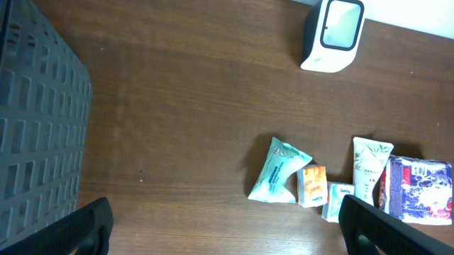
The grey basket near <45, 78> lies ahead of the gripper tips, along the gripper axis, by 15 cm.
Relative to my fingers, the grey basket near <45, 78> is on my left.
